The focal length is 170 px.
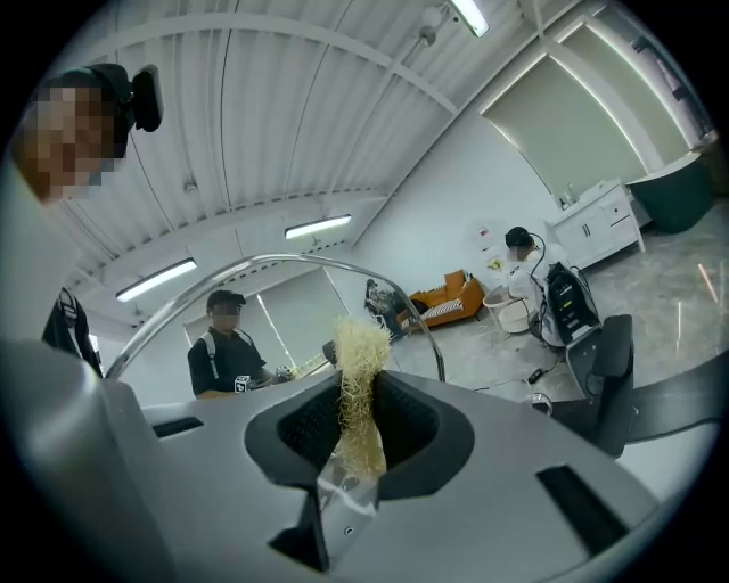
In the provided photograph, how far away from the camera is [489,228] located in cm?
204.8

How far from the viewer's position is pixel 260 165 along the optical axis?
142.7cm

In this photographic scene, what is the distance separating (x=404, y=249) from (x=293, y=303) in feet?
9.022

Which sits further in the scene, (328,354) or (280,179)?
(328,354)

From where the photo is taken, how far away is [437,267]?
3085 mm

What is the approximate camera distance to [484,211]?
2.090 metres

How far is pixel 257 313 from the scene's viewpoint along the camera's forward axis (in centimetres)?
341.1

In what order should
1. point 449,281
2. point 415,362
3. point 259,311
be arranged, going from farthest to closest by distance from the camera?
point 259,311 → point 449,281 → point 415,362

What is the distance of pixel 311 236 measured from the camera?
3.444 meters

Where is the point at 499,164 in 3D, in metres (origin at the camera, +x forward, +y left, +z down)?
(1.657, -1.859, -1.688)

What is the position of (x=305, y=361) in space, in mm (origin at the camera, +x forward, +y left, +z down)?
(3510, 1241, 1600)

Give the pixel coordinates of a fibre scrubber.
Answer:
[361, 347]

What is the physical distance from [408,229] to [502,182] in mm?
1853

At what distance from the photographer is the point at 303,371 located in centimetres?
343.0

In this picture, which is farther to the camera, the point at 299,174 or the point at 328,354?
the point at 328,354

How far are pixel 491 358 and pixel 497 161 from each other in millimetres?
2502

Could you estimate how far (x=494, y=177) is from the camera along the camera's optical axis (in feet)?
5.844

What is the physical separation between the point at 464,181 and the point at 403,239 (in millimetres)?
1600
